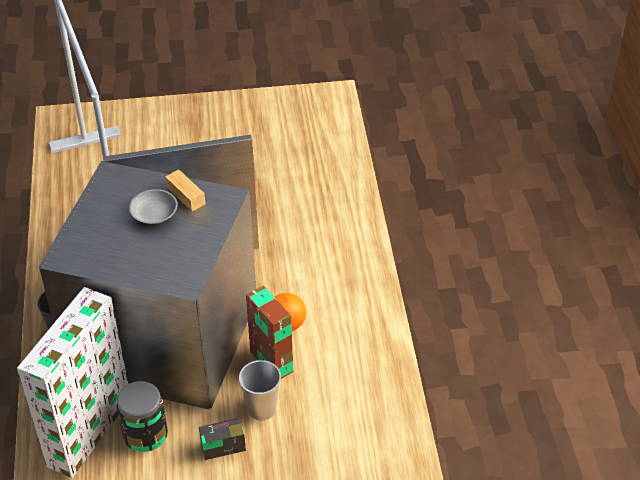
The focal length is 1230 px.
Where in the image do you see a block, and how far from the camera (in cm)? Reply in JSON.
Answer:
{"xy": [185, 190], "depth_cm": 220.3}

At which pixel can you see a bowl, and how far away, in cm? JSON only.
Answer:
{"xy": [153, 206], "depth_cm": 220.9}

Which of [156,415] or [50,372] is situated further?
[156,415]

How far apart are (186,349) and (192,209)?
0.251m

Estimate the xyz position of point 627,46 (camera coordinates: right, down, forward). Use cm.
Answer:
(95.6, -60.2, 381.4)

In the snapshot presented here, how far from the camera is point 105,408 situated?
2212 mm

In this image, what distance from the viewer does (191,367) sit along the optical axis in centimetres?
220.0

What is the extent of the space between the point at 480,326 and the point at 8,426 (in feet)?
4.346

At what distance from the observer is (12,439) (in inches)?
127.01

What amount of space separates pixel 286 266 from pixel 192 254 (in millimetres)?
425

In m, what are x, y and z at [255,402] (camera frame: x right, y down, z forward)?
(-0.116, 0.293, 2.212)

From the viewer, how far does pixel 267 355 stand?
2299 mm

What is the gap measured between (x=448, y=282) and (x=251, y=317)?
1.407m

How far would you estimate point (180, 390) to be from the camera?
226.2 cm

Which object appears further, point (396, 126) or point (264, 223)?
point (396, 126)

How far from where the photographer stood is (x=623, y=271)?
361.9cm

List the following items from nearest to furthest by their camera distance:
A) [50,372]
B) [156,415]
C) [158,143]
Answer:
[50,372]
[156,415]
[158,143]

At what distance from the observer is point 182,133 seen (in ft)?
9.240

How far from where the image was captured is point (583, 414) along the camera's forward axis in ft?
10.718
